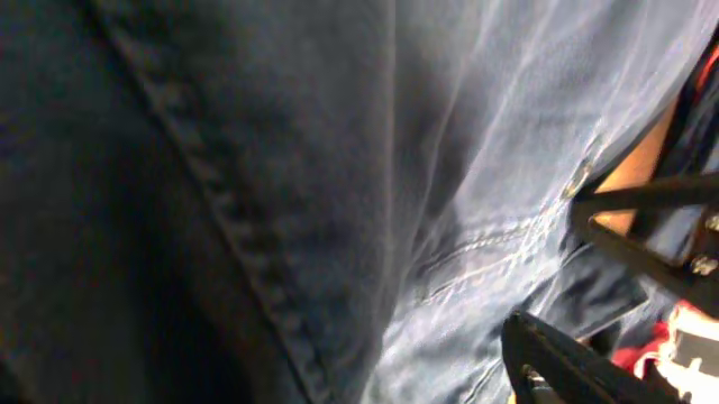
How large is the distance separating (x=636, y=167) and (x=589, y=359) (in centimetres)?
31.2

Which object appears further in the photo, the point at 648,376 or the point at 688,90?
the point at 648,376

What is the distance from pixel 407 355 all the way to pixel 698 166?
370 millimetres

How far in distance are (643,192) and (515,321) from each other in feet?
0.445

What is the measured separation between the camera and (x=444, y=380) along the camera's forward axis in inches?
7.59

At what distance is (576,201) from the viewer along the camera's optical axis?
0.199 meters

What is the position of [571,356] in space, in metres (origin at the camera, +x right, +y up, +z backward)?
(0.039, -0.029, -0.068)

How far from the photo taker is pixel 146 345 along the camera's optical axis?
8.0 cm

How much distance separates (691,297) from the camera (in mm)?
164

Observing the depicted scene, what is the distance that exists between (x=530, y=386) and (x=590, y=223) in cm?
14.2

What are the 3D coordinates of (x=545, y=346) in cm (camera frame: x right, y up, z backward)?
(3.8, -3.0, -7.5)

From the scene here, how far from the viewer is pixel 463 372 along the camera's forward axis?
202 mm

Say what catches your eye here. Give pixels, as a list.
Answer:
- navy cloth (336, 168)

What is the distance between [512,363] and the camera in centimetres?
9.1

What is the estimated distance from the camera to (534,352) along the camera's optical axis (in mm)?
80

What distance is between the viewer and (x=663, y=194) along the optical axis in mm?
170

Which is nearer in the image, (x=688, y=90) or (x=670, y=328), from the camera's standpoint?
(x=688, y=90)

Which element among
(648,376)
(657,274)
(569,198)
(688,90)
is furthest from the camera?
(648,376)
